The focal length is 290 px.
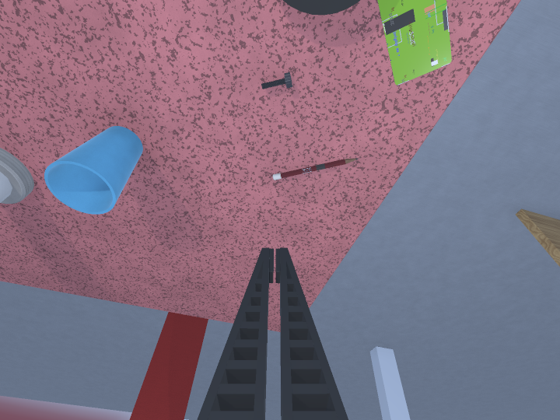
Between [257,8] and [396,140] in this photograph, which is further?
[396,140]

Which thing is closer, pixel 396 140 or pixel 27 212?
pixel 396 140

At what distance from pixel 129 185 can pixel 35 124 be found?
12.2cm

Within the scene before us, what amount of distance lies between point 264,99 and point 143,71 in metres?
0.129

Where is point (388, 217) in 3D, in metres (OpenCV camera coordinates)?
(0.492, 0.034, 1.321)

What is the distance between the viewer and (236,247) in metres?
0.481

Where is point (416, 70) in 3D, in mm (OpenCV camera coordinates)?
(137, -140, 292)

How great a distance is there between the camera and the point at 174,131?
0.349 m

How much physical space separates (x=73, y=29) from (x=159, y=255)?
33.6 cm

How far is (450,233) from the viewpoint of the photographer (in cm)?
137.2

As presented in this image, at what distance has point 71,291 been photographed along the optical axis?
0.590m

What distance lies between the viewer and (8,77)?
315 millimetres

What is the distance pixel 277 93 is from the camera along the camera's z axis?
314 millimetres

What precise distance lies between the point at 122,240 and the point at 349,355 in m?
2.240

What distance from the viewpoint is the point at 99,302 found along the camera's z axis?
1.913 meters

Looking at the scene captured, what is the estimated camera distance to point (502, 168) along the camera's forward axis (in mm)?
1131

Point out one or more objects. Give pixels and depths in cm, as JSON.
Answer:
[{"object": "bolt", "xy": [279, 82], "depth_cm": 29.8}, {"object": "cup", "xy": [100, 159], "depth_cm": 28.9}, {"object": "card", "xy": [415, 36], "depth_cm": 27.4}, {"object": "pencil", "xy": [313, 168], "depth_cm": 36.7}]

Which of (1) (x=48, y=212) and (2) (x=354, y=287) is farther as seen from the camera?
(2) (x=354, y=287)
